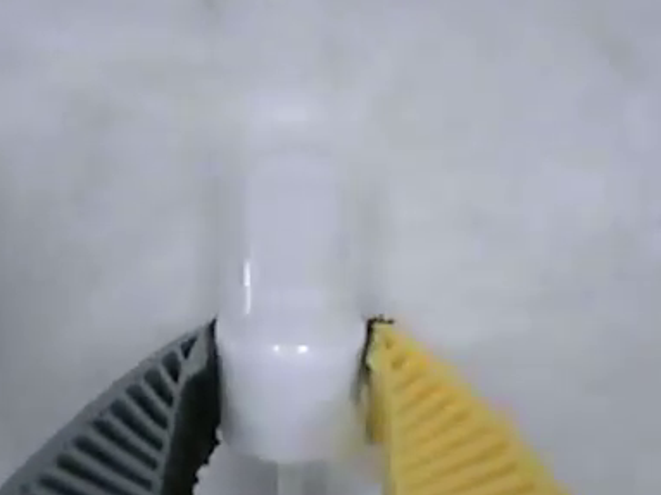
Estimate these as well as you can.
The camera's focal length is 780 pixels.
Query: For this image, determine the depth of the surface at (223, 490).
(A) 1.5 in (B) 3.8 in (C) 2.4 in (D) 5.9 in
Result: D
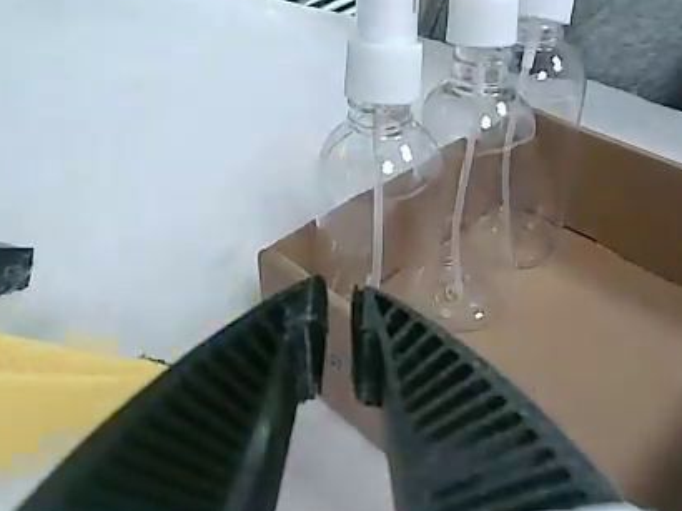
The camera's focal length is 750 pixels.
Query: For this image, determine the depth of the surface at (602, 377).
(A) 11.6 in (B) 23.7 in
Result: A
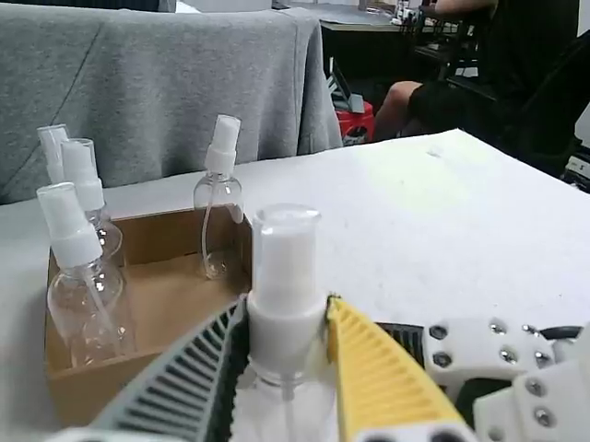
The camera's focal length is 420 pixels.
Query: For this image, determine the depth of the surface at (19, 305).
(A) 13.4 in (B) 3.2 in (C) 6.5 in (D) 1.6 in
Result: A
